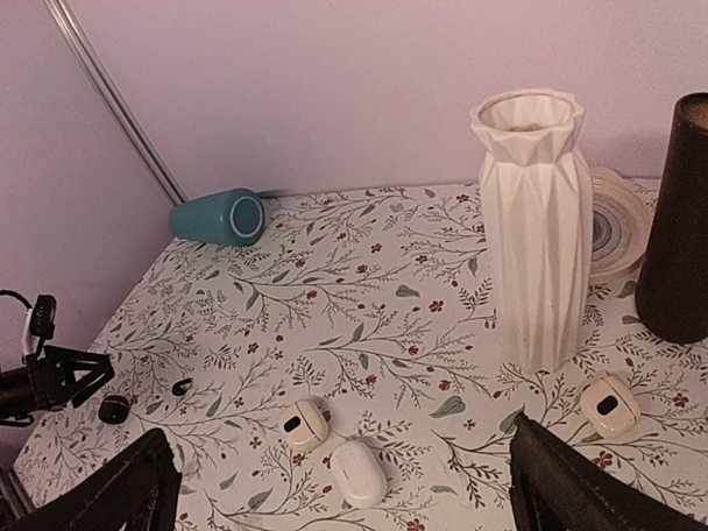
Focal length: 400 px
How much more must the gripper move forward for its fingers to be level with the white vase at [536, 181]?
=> The white vase at [536, 181]: 0.136 m.
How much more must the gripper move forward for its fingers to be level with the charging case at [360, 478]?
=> The charging case at [360, 478]: 0.123 m.
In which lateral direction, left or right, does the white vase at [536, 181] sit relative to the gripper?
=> Easy: right.
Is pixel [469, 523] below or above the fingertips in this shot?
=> In the shot, pixel [469, 523] is below the fingertips.
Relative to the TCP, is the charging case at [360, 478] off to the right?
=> Yes
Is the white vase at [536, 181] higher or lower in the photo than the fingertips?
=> In the photo, the white vase at [536, 181] appears higher than the fingertips.
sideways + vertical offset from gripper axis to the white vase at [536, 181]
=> You'd move 0.111 m right and 0.036 m up.
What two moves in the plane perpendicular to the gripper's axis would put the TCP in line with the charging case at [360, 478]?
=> It's 0.019 m right and 0.212 m down.
